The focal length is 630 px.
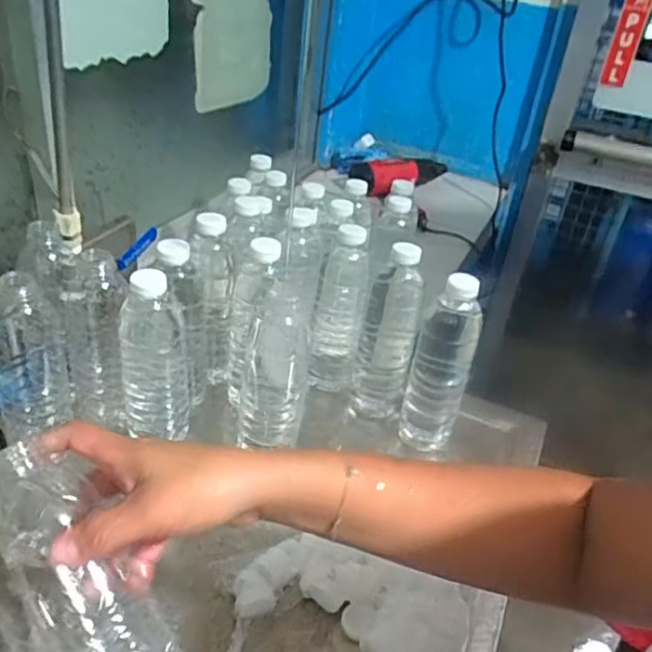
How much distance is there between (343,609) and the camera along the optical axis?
21.18 inches

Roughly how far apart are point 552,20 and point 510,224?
0.43 metres

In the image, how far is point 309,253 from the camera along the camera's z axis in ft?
2.43

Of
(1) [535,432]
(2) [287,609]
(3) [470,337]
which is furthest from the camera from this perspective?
(1) [535,432]

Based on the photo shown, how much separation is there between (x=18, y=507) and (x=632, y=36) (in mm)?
1369

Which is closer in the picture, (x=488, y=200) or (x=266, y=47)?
(x=266, y=47)

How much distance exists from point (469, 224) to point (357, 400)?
790 millimetres

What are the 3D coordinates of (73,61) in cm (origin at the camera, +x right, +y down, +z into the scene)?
(-30.2, -31.6, 76.1)

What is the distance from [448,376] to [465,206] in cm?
86.0

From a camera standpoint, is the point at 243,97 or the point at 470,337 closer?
the point at 470,337

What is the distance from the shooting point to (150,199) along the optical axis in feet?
3.25

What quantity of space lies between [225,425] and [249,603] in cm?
22.8

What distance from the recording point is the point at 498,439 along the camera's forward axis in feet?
2.39

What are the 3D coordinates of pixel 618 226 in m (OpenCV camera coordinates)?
(0.933, -0.316, 2.018)

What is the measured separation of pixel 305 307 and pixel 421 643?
1.270ft

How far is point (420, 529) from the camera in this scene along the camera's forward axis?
38.0cm

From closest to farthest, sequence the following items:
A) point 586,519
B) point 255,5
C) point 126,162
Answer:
1. point 586,519
2. point 126,162
3. point 255,5

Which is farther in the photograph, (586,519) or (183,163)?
(183,163)

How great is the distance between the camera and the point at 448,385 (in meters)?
0.68

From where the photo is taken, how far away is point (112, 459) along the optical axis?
360 millimetres

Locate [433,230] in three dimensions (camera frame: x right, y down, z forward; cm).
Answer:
(21.5, -19.0, 126.0)

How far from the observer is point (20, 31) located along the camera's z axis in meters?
0.71

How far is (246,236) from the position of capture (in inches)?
28.84
